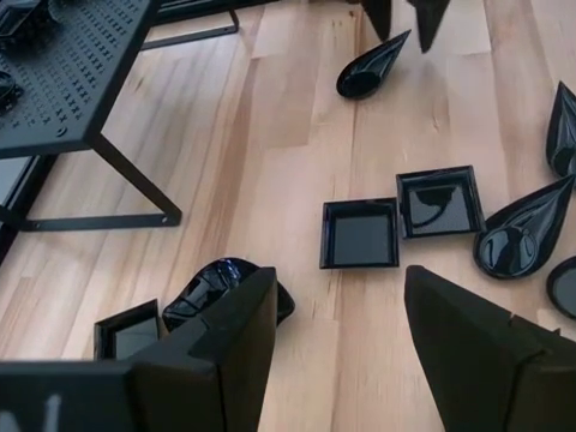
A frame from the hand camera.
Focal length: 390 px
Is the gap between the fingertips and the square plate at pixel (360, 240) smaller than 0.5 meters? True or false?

true

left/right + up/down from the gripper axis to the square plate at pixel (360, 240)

right 0.032 meters and down 0.071 meters

